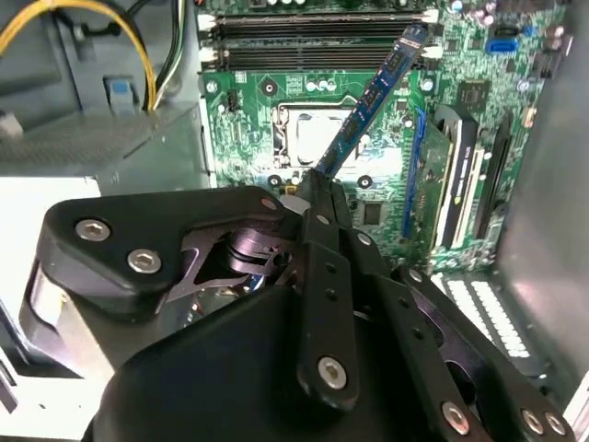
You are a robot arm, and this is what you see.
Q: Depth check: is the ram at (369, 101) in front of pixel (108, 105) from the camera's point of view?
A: Yes
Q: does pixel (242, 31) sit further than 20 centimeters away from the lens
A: Yes
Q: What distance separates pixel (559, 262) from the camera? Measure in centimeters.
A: 24.2
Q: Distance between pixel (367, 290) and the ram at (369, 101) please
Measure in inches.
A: 4.2
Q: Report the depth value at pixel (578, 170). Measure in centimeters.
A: 22.4
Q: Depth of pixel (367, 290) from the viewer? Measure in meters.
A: 0.105
